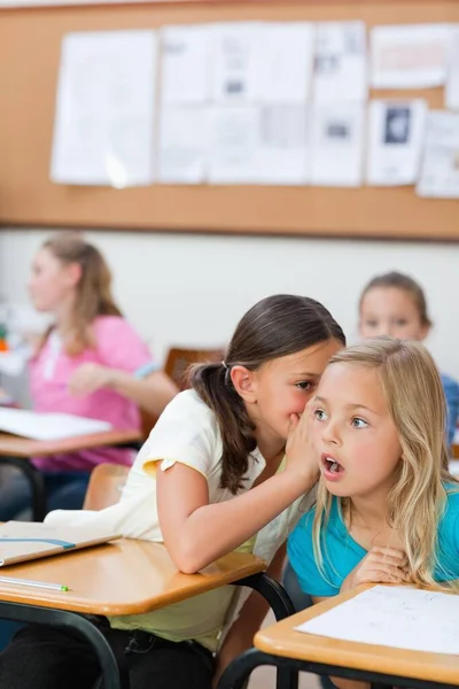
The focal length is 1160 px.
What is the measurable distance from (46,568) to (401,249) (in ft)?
9.51

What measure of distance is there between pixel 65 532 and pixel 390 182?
275 cm

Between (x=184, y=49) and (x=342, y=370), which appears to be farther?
(x=184, y=49)

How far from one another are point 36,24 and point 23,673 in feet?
11.8

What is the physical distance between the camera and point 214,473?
1974 mm

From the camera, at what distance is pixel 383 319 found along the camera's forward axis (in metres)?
3.41

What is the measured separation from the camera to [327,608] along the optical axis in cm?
147

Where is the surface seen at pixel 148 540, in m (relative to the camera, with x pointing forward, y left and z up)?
(2.03, 0.14, -0.34)

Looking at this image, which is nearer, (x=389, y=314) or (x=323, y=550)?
(x=323, y=550)

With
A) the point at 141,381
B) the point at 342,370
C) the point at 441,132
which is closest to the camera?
the point at 342,370

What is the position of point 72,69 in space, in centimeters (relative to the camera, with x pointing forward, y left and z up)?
(488, 66, 116)

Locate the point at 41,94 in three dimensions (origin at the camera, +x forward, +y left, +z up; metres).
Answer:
(4.94, 0.80, 1.07)

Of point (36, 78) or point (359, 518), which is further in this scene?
point (36, 78)

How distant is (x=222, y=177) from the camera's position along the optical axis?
4.64 m

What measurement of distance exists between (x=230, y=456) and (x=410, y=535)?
0.36 m

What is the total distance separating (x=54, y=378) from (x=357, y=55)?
177cm

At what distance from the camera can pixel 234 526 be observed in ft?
5.84

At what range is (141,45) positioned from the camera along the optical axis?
4.75 meters

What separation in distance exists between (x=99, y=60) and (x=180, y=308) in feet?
3.59

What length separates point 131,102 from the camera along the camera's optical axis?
15.7 ft

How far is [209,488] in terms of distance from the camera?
197 centimetres

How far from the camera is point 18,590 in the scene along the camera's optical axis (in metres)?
1.57

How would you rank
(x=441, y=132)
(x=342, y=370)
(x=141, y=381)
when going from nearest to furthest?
(x=342, y=370) → (x=141, y=381) → (x=441, y=132)
